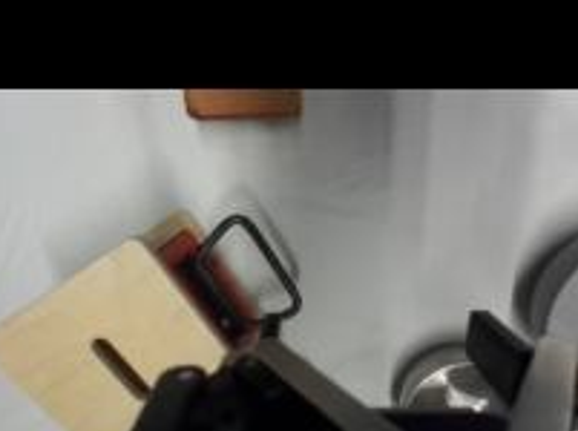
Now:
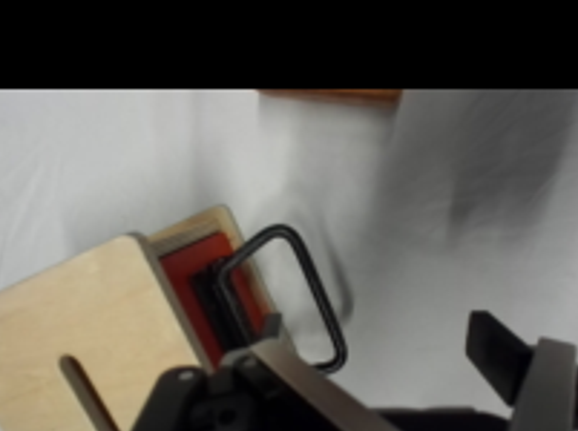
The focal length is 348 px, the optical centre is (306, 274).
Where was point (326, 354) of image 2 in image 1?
[286, 304]
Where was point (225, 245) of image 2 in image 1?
[192, 240]
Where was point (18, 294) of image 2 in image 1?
[50, 300]
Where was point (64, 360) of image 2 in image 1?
[95, 343]
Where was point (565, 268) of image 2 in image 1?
[433, 210]
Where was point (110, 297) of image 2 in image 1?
[126, 286]
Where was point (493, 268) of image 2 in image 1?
[388, 219]
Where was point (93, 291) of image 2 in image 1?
[112, 285]
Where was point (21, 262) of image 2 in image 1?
[9, 291]
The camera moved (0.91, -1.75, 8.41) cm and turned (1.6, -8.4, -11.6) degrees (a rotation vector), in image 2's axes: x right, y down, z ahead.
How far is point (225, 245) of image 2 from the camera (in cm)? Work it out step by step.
Same point in image 1: (192, 240)
Lens distortion: small
Corrected for the turn = (192, 240) rotated by (-1.6, 8.4, 11.6) degrees = (254, 234)
Disparity in x = 254 - 225 = 29 px
Pixels from centre = 254 - 306 = -52 px
Depth = (focal length * move right - pixels from centre * move ahead) / disparity = (348 * 0.91 - (-52) * 8.41) / 29 = (316.68 - (-437.32)) / 29 = 754 / 29 = 26.0 cm
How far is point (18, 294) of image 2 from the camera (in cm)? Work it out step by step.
Same point in image 1: (50, 300)
Lens distortion: small
Corrected for the turn = (50, 300) rotated by (-1.6, 8.4, 11.6) degrees = (120, 264)
Disparity in x = 120 - 18 = 102 px
Pixels from centre = 120 - 306 = -186 px
Depth = (focal length * move right - pixels from centre * move ahead) / disparity = (348 * 0.91 - (-186) * 8.41) / 102 = (316.68 - (-1564.26)) / 102 = 1880.94 / 102 = 18.4 cm
